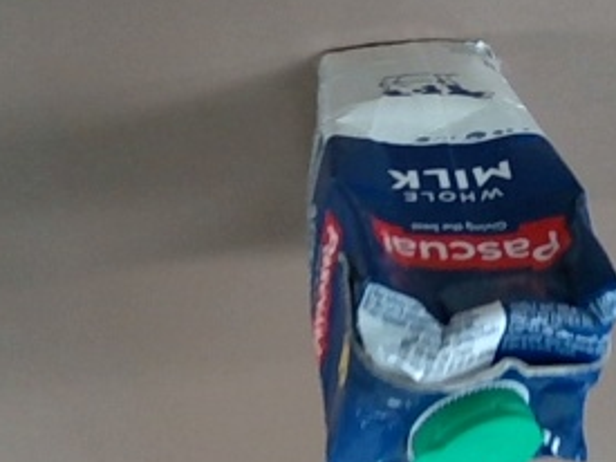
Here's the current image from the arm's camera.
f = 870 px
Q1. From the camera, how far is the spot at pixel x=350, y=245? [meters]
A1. 0.219 m

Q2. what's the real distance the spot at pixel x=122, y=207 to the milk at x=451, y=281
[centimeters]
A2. 23.1 cm

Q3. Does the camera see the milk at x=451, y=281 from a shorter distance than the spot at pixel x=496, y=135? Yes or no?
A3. yes

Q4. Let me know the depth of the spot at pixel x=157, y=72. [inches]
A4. 14.6 in

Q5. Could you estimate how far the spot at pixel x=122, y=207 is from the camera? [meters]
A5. 0.399 m

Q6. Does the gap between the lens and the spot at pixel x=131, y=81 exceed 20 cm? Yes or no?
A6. yes

